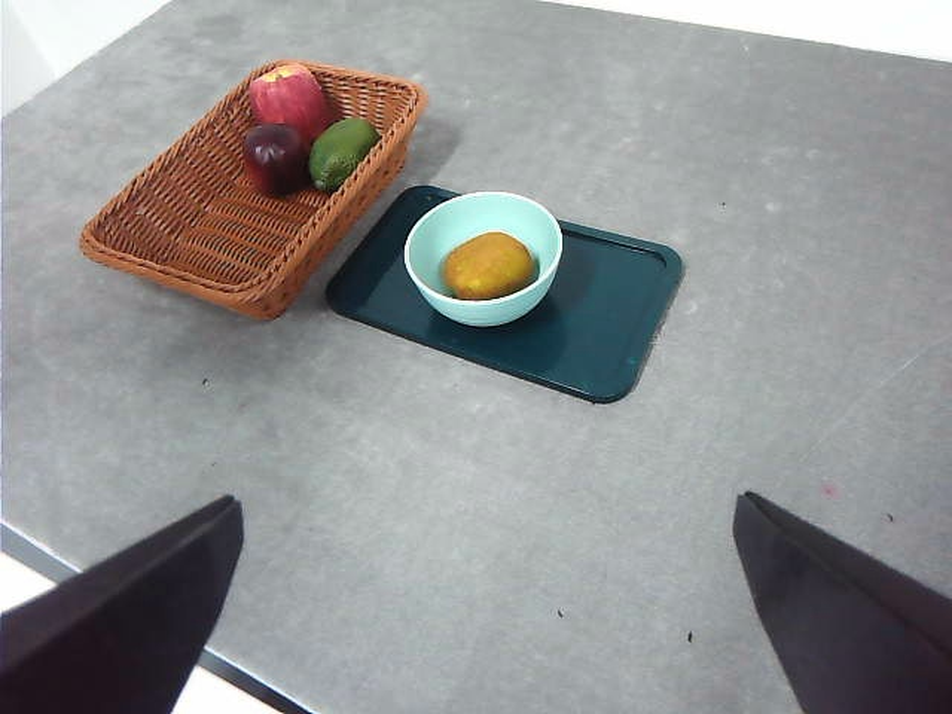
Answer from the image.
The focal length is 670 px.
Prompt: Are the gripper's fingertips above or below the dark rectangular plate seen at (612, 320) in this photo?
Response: Below

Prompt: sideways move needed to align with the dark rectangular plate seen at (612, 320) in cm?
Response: 9.7 cm to the right

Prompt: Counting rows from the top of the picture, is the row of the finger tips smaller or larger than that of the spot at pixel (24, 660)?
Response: Smaller

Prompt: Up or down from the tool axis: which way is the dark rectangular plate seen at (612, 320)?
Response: Down

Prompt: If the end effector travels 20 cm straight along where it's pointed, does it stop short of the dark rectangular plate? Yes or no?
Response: Yes

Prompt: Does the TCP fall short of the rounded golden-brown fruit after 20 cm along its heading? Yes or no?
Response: Yes

